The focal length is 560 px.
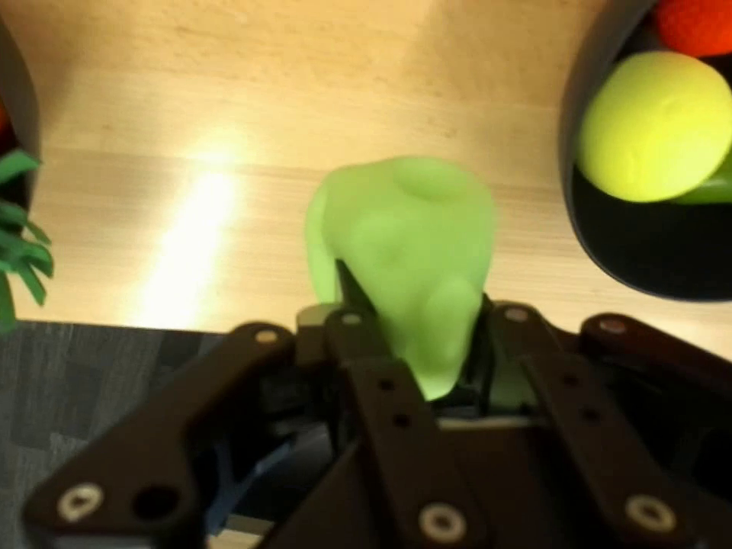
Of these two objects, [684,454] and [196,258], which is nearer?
[684,454]

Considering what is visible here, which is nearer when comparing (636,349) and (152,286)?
(636,349)

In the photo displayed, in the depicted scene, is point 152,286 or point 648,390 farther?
point 152,286

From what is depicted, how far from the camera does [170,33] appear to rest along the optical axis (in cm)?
24.3

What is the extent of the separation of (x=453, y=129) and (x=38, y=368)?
1.69 metres

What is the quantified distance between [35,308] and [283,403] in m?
0.29

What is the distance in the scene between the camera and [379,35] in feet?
0.81

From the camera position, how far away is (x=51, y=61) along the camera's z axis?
0.25m

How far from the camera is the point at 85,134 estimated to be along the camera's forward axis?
27.0 cm

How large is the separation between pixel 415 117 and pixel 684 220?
0.14 m

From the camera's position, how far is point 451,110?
0.27 metres

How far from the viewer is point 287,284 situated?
333 mm

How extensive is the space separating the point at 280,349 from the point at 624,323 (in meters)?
0.08

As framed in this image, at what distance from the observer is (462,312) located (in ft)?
0.46

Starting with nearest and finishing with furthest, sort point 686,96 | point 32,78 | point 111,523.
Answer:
point 111,523
point 686,96
point 32,78

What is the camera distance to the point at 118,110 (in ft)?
0.86

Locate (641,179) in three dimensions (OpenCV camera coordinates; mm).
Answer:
(106, -37, 227)

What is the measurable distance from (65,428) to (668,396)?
2018 millimetres

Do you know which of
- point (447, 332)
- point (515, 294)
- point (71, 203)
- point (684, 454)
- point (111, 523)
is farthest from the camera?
point (515, 294)

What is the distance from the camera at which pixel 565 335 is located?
0.13 m

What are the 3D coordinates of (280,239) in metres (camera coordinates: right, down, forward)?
(-0.048, -0.020, 0.313)

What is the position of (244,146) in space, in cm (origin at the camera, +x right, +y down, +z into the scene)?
(-6.1, -6.5, 27.7)

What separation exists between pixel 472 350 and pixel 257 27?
0.590ft
